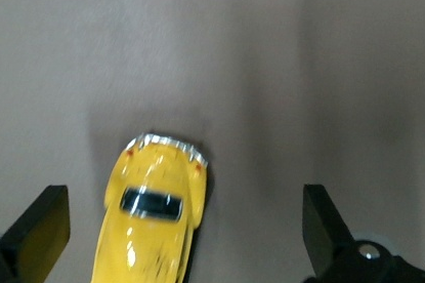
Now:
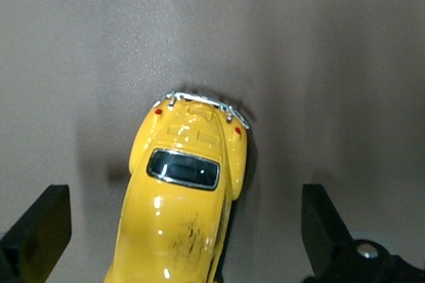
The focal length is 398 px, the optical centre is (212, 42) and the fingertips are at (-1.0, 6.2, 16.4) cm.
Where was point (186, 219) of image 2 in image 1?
[154, 247]
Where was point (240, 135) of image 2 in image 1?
[199, 172]
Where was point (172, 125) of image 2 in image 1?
[141, 166]
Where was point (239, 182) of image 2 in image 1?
[199, 211]
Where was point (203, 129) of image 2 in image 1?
[168, 169]
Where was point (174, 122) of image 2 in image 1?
[143, 163]
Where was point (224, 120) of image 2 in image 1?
[187, 160]
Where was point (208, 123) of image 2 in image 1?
[172, 163]
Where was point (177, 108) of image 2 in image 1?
[146, 150]
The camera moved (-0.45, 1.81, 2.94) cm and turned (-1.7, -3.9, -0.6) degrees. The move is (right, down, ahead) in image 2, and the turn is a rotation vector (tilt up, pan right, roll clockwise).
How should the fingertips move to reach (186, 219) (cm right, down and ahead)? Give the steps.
Match in image 1: (154, 247)
Lens distortion: small, but there's too little parallax to triangulate reliably
Estimated depth ≈ 13.4 cm
Right of the camera = (x − centre x) × depth / focal length = (186 − 212) × 13.4 / 398 = -0.9 cm
Down from the camera = (y − centre y) × depth / focal length = (219 − 42) × 13.4 / 398 = 6.0 cm
From the fingertips = (right, down, depth) − fingertips = (-0.9, 6.0, 13.4) − (-1.0, 6.2, 16.4) = (0.1, -0.2, -3.0) cm
Between the fingers? maybe
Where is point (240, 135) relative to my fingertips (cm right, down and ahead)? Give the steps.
Match in image 1: (199, 172)
Lens distortion: small
Without the rotation = (199, 172) rotated by (1.7, 3.9, 0.6) degrees = (225, 159)
Parallax in y = 159 − 135 = 24 px
Pixels from centre = 159 − 42 = 117 px
Depth = (focal length × move down − pixels from centre × move ahead) / parallax = (398 × 1.81 − 117 × 2.94) / 24 = (720.38 − 343.98) / 24 = 376.4 / 24 = 15.7 cm
Right of the camera = (x − centre x) × depth / focal length = (240 − 212) × 15.7 / 398 = 1.1 cm
Down from the camera = (y − centre y) × depth / focal length = (135 − 42) × 15.7 / 398 = 3.7 cm
From the fingertips = (right, down, depth) − fingertips = (1.1, 3.7, 15.7) − (-1.0, 6.2, 16.4) = (2.1, -2.5, -0.7) cm
Between the fingers? no
